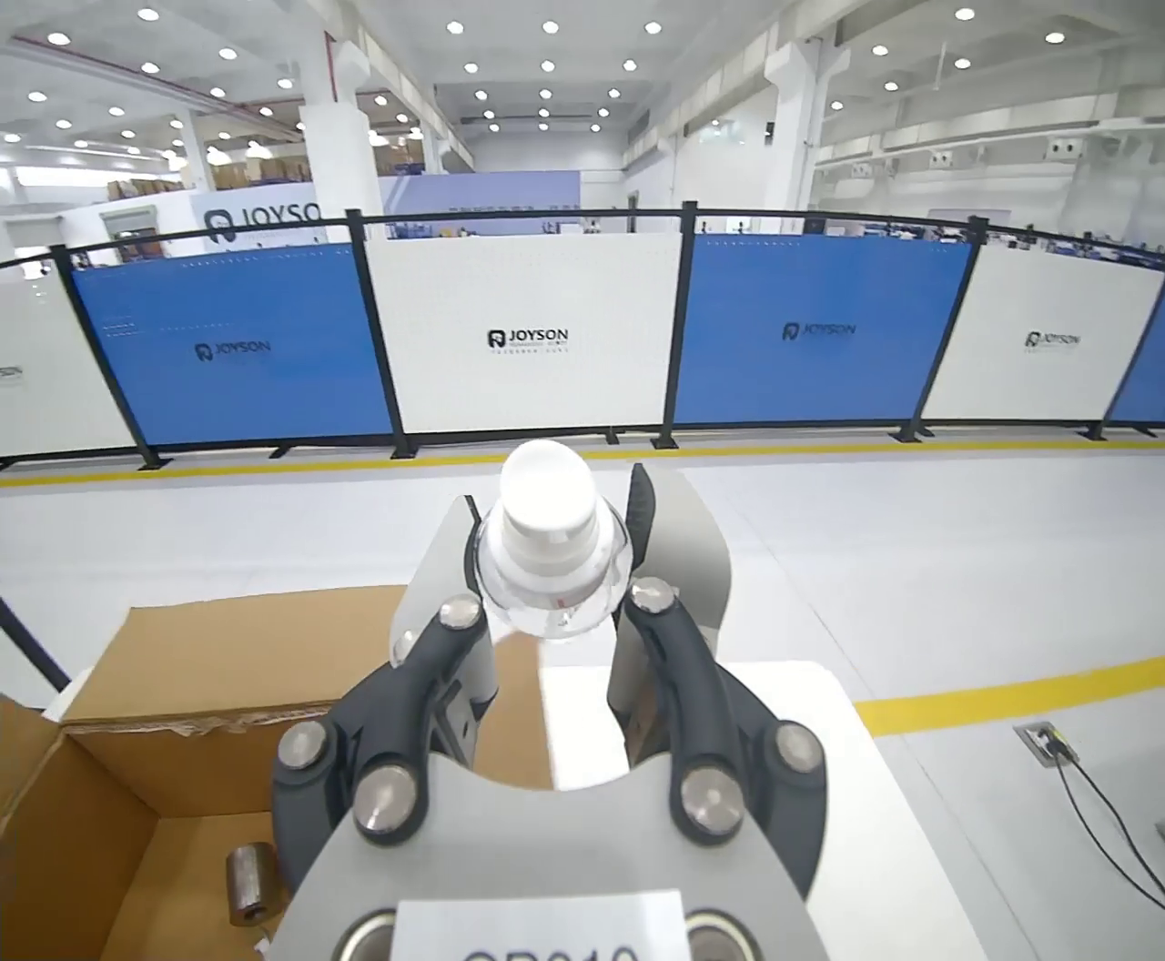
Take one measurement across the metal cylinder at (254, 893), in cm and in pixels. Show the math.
Actual size ≈ 5.9 cm
Edge pixels: (249, 843), (258, 923)
Apparent size = sqrt((258 - 249)^2 + (923 - 843)^2) = 81 px
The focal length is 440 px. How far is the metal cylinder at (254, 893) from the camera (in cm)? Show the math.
Depth = focal length * actual size / apparent size = 440 * 5.9 / 81 = 32.0 cm
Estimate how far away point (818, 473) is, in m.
2.205
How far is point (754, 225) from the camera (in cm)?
207.9
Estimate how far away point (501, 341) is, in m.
2.255
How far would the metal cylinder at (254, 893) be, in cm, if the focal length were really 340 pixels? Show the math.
Depth = focal length * actual size / apparent size = 340 * 5.9 / 81 = 24.8 cm
